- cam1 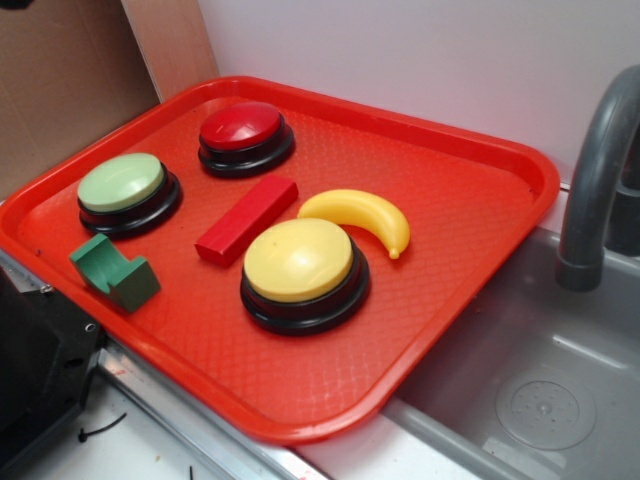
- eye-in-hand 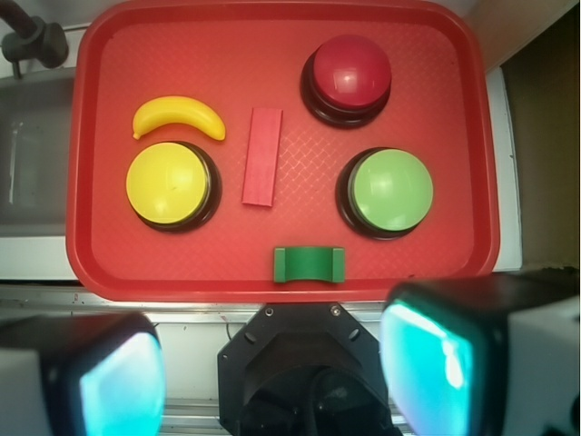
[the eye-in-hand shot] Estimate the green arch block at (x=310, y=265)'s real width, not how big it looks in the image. About 30 millimetres.
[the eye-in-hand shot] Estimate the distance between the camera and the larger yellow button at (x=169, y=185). About 247 millimetres.
